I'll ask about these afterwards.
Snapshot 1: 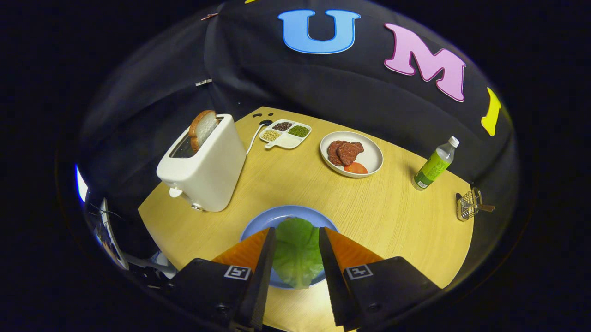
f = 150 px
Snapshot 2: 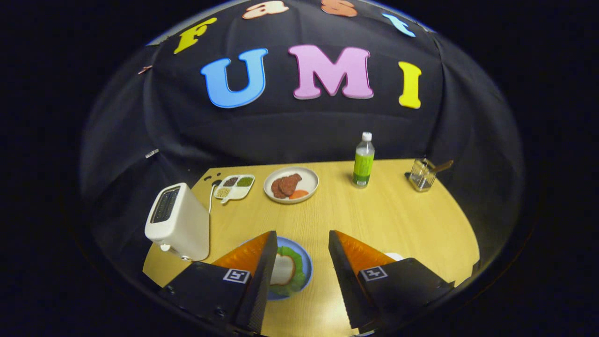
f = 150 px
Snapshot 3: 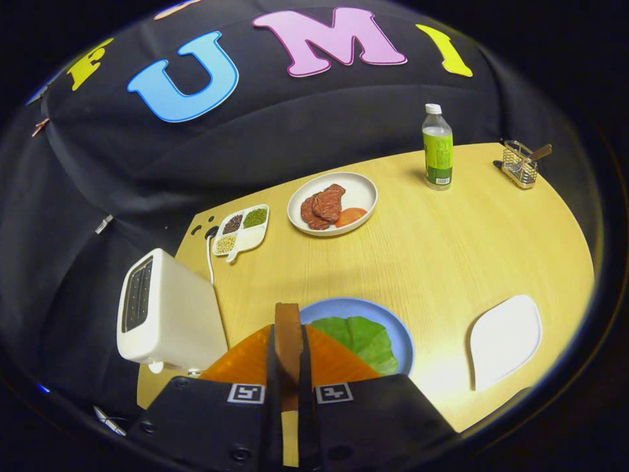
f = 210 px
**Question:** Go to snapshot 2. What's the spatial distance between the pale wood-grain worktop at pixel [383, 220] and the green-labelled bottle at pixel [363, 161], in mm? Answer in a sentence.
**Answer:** I'd say 223 mm.

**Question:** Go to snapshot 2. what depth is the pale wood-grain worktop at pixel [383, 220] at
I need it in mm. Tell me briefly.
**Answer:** Roughly 401 mm from the viewpoint.

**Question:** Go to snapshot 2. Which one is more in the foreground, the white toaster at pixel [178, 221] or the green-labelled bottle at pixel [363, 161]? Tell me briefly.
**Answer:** The white toaster, it seems.

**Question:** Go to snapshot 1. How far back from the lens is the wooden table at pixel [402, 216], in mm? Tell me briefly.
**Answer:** Close to 323 mm.

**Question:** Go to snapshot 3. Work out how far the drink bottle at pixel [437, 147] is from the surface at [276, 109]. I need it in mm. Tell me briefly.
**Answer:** Around 425 mm.

